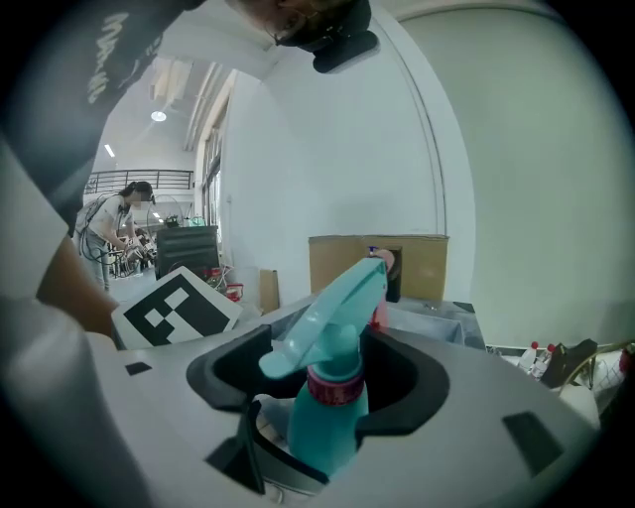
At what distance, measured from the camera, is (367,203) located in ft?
1.928

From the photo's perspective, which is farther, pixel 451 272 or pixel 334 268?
pixel 334 268

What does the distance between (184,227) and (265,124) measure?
3.654ft

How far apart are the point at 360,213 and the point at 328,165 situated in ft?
0.994

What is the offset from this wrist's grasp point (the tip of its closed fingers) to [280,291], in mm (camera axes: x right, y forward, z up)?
(-270, 1030, -292)

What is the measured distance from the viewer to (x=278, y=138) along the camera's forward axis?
937 mm

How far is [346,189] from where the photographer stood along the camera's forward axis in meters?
0.643

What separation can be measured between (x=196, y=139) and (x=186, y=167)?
117.9cm

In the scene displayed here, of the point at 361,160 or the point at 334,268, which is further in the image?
the point at 334,268

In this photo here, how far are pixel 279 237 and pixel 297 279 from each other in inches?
12.59

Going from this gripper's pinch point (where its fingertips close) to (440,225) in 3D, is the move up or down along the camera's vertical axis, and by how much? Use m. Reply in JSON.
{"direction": "up", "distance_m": 0.125}

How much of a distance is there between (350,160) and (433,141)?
34.3 cm

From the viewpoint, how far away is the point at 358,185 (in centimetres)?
60.3

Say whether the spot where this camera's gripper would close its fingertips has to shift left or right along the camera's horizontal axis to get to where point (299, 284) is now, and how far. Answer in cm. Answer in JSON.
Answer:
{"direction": "left", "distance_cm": 10.0}

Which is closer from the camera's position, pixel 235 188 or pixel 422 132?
pixel 422 132

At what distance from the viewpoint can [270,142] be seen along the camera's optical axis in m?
1.012

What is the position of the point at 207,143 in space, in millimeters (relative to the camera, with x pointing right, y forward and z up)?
(-3950, 4135, 3821)

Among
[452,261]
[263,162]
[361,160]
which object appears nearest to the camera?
[452,261]

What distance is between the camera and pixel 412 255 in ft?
1.510

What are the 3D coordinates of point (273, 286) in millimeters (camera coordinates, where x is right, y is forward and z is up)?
(-335, 1146, -309)

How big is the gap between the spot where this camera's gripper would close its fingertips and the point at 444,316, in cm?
42.5

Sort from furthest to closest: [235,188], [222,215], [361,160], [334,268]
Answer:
[222,215] → [235,188] → [334,268] → [361,160]

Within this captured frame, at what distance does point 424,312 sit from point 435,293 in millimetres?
118

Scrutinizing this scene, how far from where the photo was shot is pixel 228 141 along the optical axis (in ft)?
5.703

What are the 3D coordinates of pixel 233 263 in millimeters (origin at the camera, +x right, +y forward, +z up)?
(-1089, 1846, -213)

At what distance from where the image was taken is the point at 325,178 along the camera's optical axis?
0.712 m

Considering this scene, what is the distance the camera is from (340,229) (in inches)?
27.20
